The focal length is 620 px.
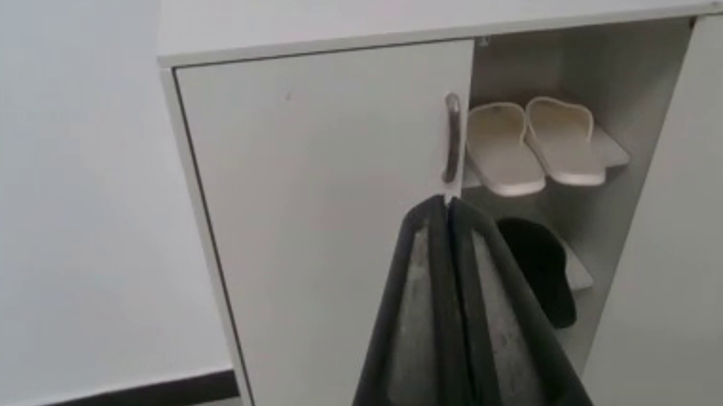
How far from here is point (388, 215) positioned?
59.7cm

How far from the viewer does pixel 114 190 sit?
33.06 inches

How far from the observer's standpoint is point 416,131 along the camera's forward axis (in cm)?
55.1

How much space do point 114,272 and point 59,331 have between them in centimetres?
14.5

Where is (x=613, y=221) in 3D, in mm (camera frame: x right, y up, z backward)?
(319, -23, -769)

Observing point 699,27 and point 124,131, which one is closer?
point 699,27

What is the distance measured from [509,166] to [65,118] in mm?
529

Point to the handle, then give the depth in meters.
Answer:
(454, 137), 0.556 meters

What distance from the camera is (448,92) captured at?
21.08 inches

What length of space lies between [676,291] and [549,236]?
0.645 feet

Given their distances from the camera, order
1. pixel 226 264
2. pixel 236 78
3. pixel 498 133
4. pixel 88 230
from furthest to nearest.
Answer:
pixel 88 230
pixel 498 133
pixel 226 264
pixel 236 78

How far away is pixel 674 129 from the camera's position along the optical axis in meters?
0.626

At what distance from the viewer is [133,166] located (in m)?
0.826

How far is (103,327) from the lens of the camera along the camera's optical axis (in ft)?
3.186

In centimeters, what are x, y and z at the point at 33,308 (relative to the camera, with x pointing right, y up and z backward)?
(-47.9, -15.5, -92.4)

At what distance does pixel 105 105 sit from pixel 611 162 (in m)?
0.606

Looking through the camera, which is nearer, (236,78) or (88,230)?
(236,78)

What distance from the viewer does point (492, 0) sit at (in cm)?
54.5
